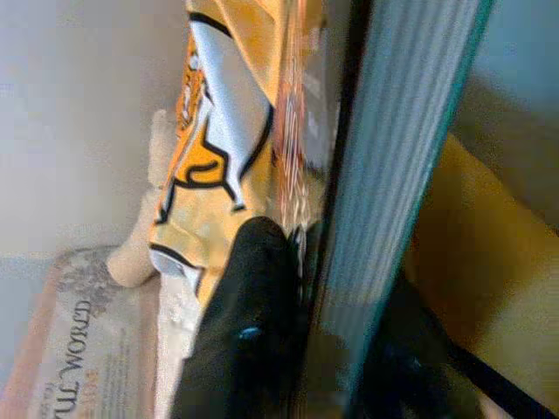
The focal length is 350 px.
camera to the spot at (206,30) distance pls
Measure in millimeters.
227 mm
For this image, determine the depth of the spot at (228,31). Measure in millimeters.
227 mm
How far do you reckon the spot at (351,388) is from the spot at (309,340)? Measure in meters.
0.011 m
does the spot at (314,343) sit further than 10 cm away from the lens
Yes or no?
No
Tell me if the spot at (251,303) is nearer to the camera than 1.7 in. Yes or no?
No
